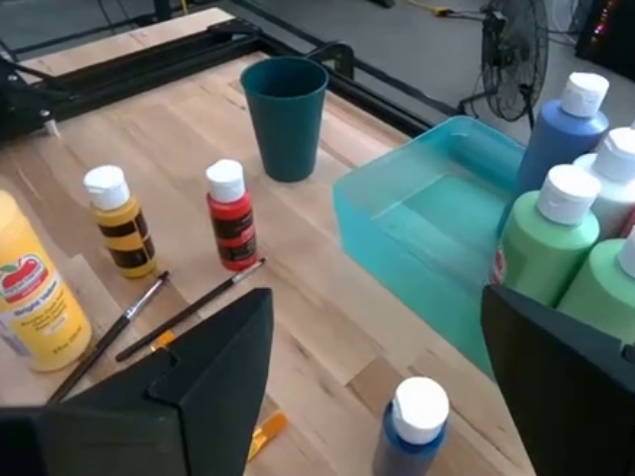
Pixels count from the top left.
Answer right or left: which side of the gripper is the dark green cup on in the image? left
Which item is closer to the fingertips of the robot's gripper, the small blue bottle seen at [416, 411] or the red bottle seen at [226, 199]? small blue bottle
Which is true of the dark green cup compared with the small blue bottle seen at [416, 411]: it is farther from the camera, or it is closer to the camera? farther
